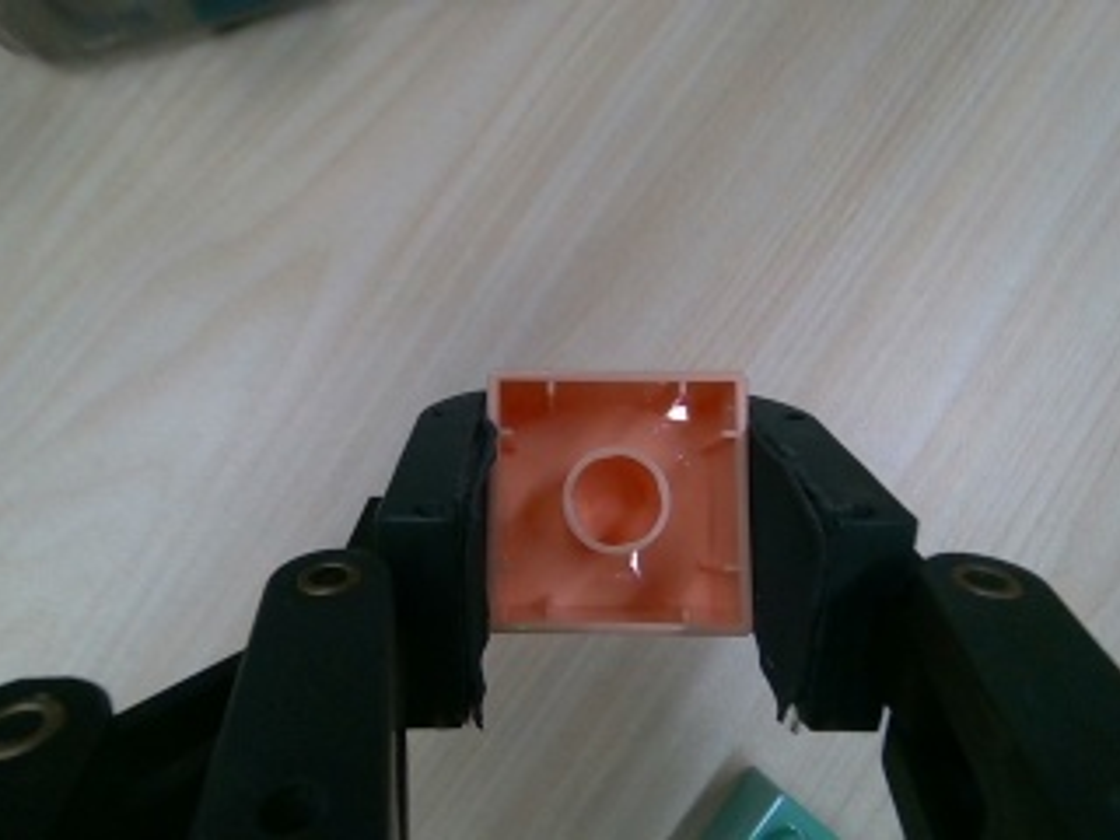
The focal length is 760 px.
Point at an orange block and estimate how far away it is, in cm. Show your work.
Position in the image: (617, 505)
Endpoints: (621, 376), (621, 628)
Apparent span = 628 - 376 = 252 px
True span ≈ 3.1 cm
Distance = focal length × true span / apparent span = 760 × 3.1 / 252 = 9.3 cm
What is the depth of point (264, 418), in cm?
16.5
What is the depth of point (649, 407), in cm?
10.0
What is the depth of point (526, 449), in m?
0.100
